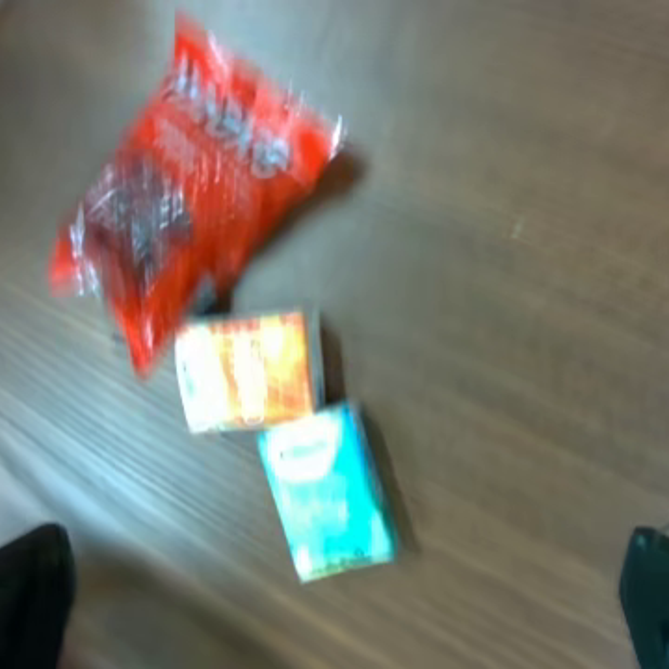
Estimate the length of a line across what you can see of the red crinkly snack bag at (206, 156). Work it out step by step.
True size: about 14.2 cm
Edge pixels: (106, 303), (263, 75)
Size in pixels = sqrt((263 - 106)^2 + (303 - 75)^2) = 277 px
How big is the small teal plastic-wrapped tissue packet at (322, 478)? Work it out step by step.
True size: about 7.9 cm
Edge pixels: (305, 418), (350, 570)
Size in pixels = sqrt((350 - 305)^2 + (570 - 418)^2) = 159 px
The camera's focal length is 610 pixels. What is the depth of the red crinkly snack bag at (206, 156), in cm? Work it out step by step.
Distance = focal length * true size / size in pixels = 610 * 14.2 / 277 = 31.3 cm
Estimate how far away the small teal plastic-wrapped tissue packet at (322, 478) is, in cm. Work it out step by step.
Distance = focal length * true size / size in pixels = 610 * 7.9 / 159 = 30.3 cm
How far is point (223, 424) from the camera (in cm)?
31.3
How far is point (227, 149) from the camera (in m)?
0.30
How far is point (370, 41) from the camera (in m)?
0.31
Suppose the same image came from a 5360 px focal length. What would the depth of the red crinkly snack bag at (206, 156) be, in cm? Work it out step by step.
Distance = focal length * true size / size in pixels = 5360 * 14.2 / 277 = 274.8 cm
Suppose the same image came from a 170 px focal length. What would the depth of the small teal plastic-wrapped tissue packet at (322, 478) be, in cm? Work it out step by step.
Distance = focal length * true size / size in pixels = 170 * 7.9 / 159 = 8.4 cm
